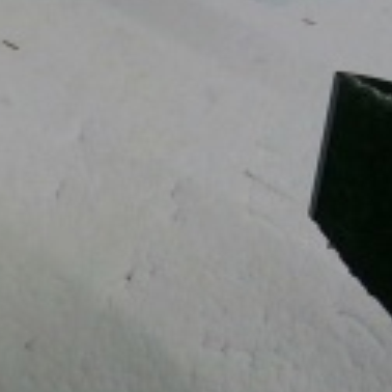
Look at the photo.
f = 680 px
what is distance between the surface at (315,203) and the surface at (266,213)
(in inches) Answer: Roughly 1.9 in in a straight line.
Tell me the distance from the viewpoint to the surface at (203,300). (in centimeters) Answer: About 15.3 cm from the camera.
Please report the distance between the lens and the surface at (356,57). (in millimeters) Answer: Estimated at 209 mm.
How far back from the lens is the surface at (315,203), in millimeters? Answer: 121 mm from the camera.
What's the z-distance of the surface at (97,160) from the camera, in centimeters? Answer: The camera is 17.0 cm from the surface at (97,160).
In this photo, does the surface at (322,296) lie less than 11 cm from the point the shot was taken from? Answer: No
